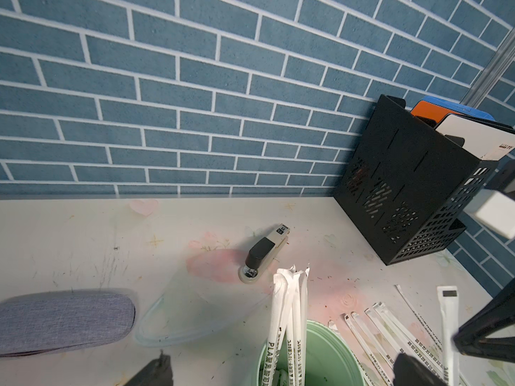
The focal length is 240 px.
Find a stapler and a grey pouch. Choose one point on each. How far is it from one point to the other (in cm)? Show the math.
Stapler: at (264, 250), depth: about 42.3 cm
Grey pouch: at (53, 322), depth: about 28.1 cm
Gap across the image: about 25.0 cm
Depth gap = 42.3 - 28.1 = 14.2 cm
Distance = sqrt(gap across the image^2 + depth gap^2) = sqrt(25.0^2 + 14.2^2) = 28.8 cm
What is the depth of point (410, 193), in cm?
50.8
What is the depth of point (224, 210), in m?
0.534
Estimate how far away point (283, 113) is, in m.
0.514
